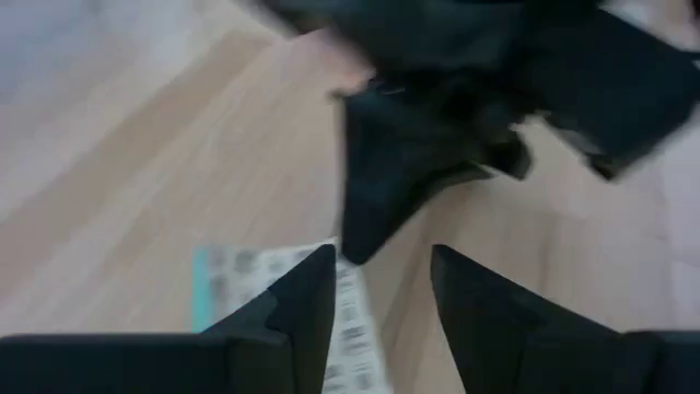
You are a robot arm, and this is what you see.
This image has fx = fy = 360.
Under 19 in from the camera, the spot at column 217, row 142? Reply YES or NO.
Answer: YES.
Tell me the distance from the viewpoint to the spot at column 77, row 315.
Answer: Approximately 17.7 cm.
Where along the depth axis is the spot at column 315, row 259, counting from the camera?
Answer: Approximately 9.5 cm.
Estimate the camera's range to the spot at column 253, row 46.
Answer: Approximately 32.4 cm.
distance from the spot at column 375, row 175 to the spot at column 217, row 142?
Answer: Approximately 14.8 cm.
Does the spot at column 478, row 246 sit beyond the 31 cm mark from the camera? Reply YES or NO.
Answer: NO.
